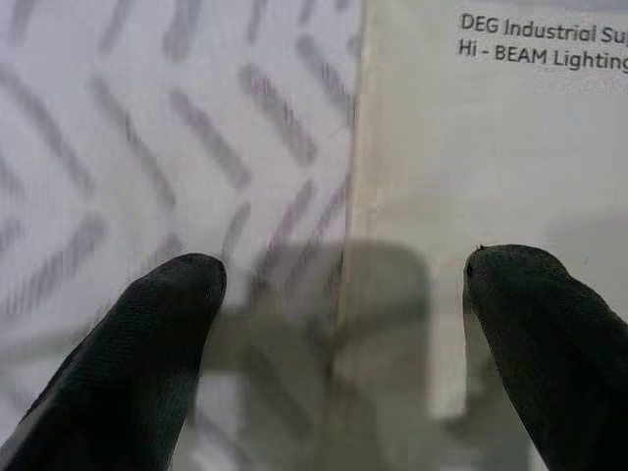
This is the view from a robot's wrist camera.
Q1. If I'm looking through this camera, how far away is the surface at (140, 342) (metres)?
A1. 0.065 m

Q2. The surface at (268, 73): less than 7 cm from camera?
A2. no

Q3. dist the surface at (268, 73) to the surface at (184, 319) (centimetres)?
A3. 7.3 cm

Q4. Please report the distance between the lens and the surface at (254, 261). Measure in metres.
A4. 0.107 m

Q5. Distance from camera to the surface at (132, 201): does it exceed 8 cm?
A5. yes

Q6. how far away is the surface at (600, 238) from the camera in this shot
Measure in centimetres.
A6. 10.4 cm

